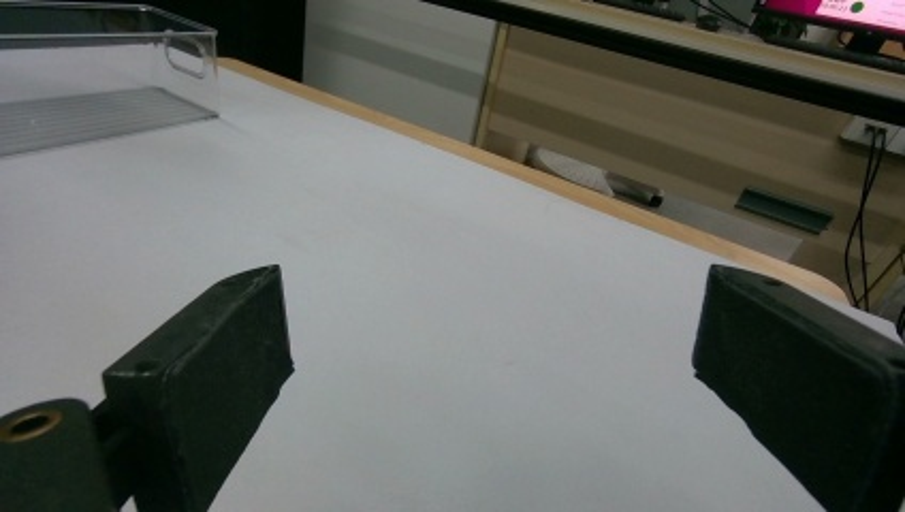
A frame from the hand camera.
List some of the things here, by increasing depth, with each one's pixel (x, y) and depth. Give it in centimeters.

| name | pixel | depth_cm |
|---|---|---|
| clear plastic container | [69, 73] | 30.7 |
| black cable | [878, 139] | 104.7 |
| white power outlet | [859, 131] | 106.1 |

